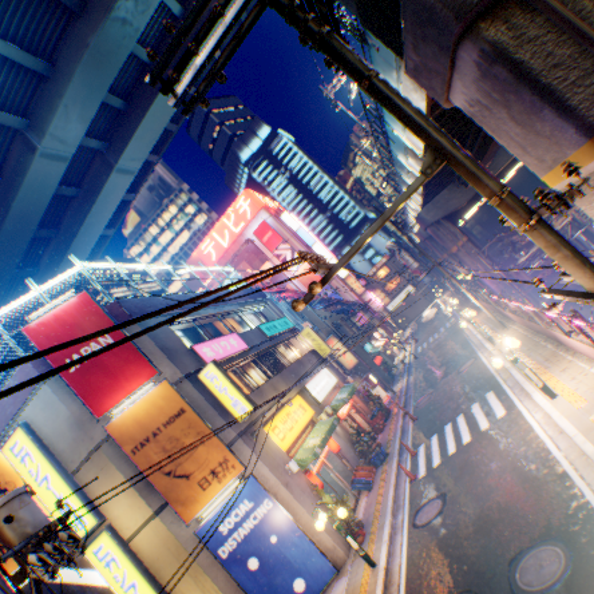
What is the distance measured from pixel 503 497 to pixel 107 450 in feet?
39.7

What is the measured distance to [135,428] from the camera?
556 inches

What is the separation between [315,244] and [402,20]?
5693cm

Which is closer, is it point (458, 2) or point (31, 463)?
point (458, 2)

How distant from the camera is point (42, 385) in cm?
1423

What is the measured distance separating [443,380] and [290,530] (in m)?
15.4

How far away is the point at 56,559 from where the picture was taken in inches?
242

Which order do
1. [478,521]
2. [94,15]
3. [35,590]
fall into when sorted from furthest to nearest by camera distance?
[94,15], [478,521], [35,590]

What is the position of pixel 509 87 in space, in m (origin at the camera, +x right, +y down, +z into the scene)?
(3.68, -3.60, 8.12)

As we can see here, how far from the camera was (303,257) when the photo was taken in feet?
15.1

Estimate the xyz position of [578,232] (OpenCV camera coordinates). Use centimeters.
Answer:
(2324, -508, 3770)

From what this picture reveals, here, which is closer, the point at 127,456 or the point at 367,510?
the point at 127,456

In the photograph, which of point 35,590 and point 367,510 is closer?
point 35,590

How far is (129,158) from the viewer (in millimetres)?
27145

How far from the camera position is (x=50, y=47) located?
66.8ft

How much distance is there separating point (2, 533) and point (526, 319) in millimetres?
18282

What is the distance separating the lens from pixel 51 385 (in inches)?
558

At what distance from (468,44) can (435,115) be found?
9717 mm

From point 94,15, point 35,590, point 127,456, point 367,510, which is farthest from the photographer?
point 94,15

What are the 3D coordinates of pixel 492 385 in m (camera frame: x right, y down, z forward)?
(8.40, 3.97, 18.72)

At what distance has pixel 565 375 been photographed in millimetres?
13824

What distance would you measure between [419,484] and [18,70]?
984 inches

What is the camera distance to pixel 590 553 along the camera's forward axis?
297 inches
